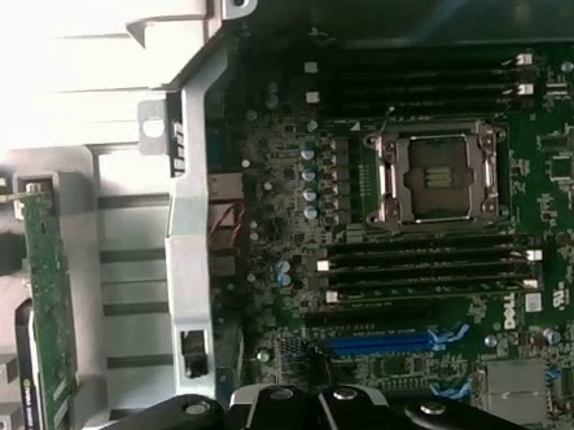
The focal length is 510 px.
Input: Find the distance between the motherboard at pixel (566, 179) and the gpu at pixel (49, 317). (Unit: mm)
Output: Best guess: 363 mm.
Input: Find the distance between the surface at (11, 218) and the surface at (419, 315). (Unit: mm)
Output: Best guess: 303 mm.
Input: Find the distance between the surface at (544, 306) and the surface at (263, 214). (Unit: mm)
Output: Best guess: 215 mm.
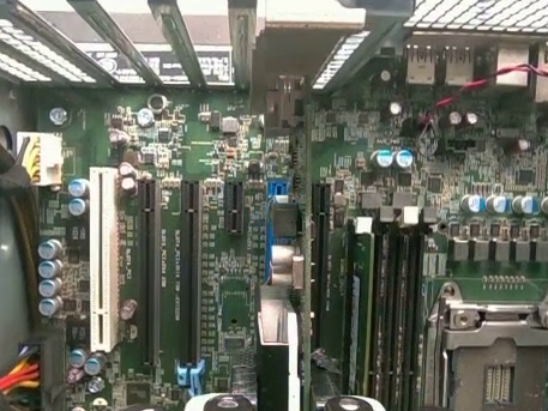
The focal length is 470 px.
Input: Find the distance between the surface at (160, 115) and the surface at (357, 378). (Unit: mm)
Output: Best guess: 160 mm.
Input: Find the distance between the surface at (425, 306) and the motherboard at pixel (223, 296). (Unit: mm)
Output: Best guess: 101 mm.
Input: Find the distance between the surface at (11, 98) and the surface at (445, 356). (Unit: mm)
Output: Best guess: 241 mm.
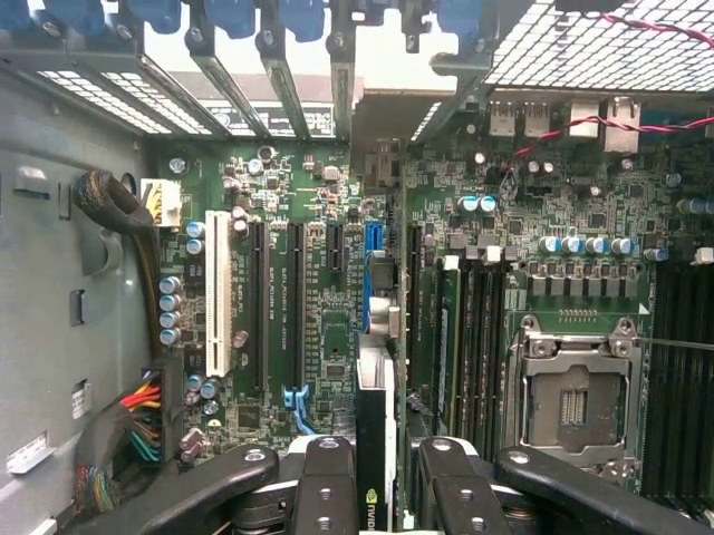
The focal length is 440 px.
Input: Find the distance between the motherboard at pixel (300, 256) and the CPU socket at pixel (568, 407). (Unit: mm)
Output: Best guess: 172 mm.
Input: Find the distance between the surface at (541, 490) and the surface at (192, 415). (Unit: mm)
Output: Best guess: 201 mm.
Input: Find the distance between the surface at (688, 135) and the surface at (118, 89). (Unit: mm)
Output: Best guess: 268 mm.
